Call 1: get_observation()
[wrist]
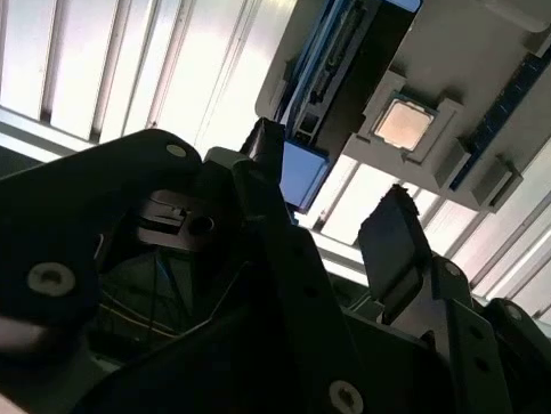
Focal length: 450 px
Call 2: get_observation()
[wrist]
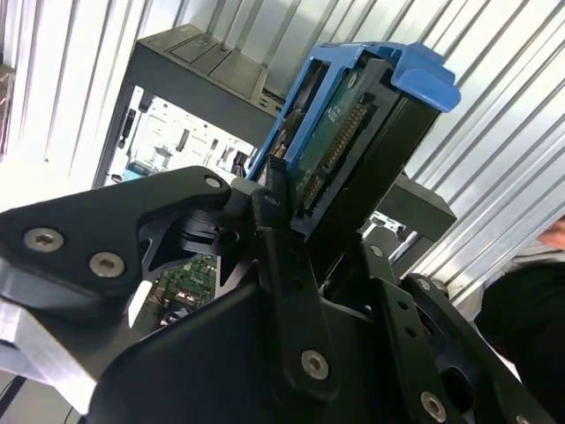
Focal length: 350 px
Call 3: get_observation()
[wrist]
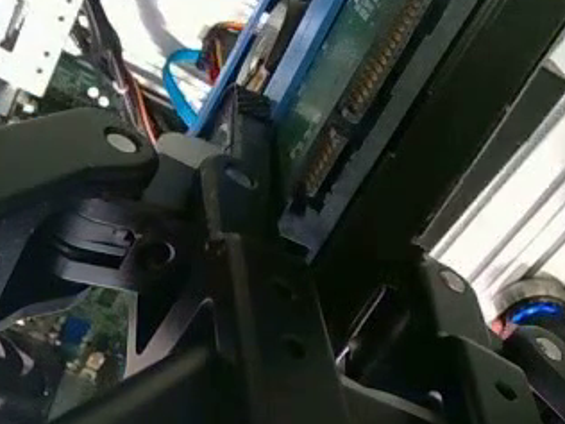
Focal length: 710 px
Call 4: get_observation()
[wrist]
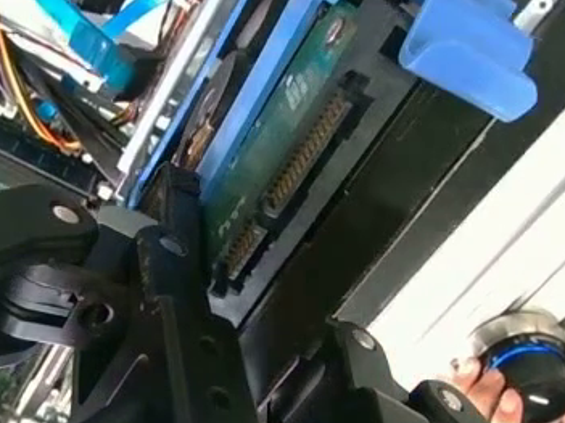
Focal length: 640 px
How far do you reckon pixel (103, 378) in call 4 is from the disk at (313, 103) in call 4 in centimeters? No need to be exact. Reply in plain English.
Roughly 6cm.
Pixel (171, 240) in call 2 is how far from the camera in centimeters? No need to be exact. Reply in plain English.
10cm or so.
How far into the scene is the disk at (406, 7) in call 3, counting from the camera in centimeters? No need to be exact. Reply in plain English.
Its depth is about 11cm.
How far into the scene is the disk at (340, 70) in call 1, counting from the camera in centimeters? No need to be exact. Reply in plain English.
About 17cm.
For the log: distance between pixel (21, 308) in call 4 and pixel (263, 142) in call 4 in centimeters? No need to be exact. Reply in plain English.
About 6cm, straight-line.
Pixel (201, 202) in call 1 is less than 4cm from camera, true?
No.
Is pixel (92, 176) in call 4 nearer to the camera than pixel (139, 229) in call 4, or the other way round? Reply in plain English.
Pixel (139, 229) in call 4 sits closer.
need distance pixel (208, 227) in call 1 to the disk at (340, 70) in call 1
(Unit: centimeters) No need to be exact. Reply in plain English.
That's roughly 10cm.
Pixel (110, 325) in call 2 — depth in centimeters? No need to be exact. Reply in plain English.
Around 7cm.
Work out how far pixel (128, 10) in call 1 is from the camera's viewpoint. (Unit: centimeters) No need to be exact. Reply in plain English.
32cm, roughly.
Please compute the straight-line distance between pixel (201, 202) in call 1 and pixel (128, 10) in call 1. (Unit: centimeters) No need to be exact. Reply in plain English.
27cm
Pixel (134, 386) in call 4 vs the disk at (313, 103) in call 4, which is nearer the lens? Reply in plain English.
Pixel (134, 386) in call 4, I think.
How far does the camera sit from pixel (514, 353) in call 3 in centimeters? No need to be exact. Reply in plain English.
12cm from the camera.
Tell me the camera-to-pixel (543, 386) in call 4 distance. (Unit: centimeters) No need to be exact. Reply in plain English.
About 43cm from the camera.
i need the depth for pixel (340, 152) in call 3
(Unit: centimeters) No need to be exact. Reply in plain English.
The depth is 12cm.
